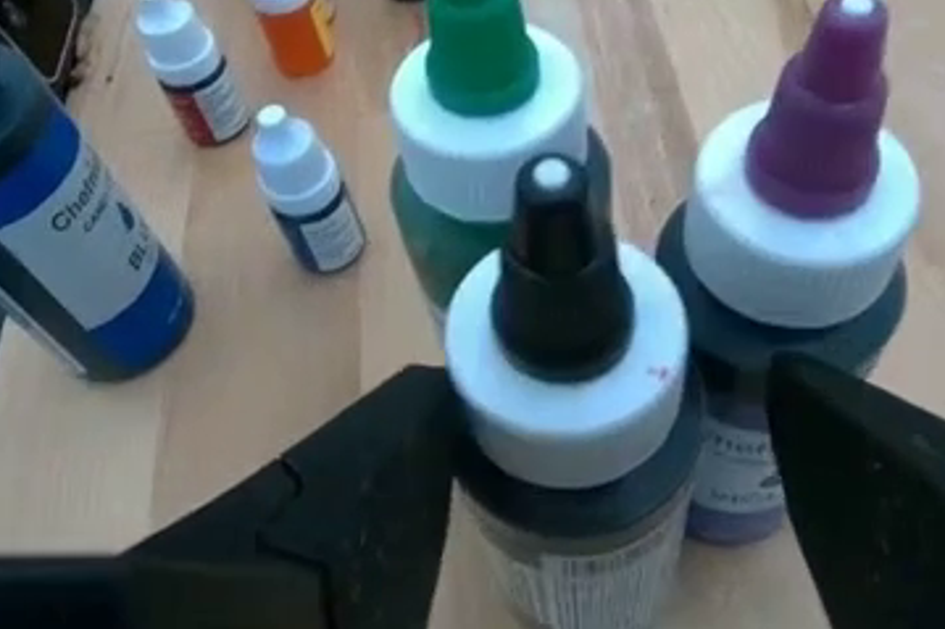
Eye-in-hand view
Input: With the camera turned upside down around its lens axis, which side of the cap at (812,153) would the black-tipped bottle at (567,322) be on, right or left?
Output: Right.
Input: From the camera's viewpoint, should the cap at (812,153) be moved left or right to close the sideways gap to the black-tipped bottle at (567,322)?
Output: Left.
